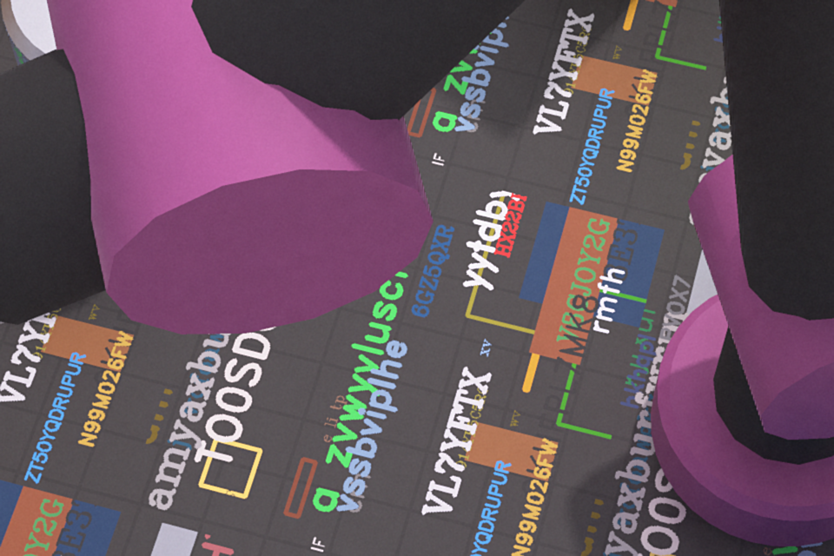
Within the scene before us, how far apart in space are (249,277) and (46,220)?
46 millimetres

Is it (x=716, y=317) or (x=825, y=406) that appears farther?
(x=716, y=317)

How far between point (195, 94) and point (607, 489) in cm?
39.1

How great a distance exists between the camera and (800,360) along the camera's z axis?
0.668 metres

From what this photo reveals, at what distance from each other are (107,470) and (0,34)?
0.199m

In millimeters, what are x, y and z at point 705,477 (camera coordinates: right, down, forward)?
(102, 70, 776)

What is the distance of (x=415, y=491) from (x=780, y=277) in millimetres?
208

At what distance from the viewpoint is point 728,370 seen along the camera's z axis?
754mm

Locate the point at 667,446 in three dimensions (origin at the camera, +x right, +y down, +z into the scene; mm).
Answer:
(90, 60, 789)

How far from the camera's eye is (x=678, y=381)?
0.791 m

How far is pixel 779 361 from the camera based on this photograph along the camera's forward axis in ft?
2.213

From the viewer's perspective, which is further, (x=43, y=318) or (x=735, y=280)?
(x=43, y=318)

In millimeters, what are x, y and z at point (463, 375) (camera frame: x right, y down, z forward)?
(18, 37, 830)

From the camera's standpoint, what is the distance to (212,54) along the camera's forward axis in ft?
1.504

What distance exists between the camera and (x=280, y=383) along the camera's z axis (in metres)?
0.830

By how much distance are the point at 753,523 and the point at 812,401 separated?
0.105 metres

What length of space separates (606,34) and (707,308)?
0.485ft

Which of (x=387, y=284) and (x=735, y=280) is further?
(x=387, y=284)

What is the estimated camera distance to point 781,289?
659 mm

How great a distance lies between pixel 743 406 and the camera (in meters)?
0.756

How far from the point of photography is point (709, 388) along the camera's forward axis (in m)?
0.789
